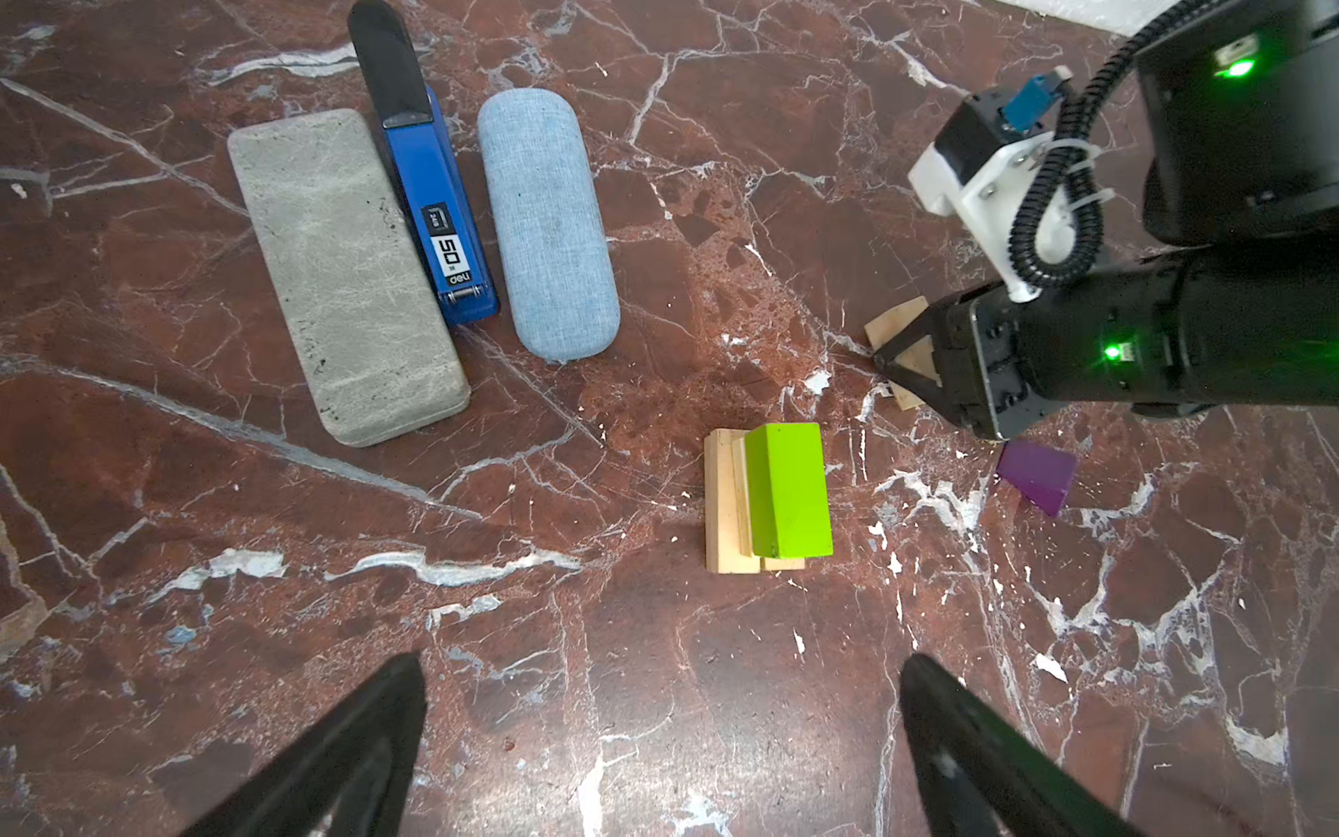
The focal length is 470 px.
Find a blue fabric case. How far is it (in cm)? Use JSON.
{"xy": [541, 190], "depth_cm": 26.5}
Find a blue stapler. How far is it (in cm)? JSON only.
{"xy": [420, 164], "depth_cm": 24.4}
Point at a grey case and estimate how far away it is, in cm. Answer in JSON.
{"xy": [374, 347], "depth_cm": 23.2}
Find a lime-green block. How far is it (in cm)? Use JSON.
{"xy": [783, 448], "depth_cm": 23.0}
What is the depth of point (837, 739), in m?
0.281
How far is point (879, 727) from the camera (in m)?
0.288
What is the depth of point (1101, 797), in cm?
31.3
